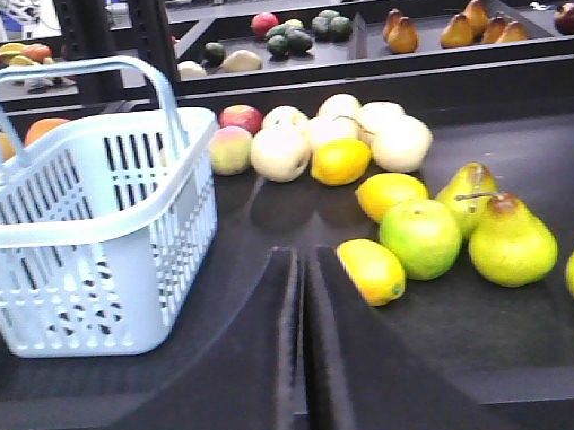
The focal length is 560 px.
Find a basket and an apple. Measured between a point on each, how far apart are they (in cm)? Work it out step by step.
Basket: at (83, 237), depth ≈ 42.3 cm
Apple: at (573, 17), depth ≈ 127.7 cm
Gap in the image plane ≈ 86.8 cm
Depth gap = 127.7 - 42.3 = 85.4 cm
Distance = √(gap in the image plane² + depth gap²) = √(86.8² + 85.4²) = 121.8 cm
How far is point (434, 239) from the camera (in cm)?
52.4
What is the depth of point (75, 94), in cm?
114.7
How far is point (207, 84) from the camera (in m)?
1.109
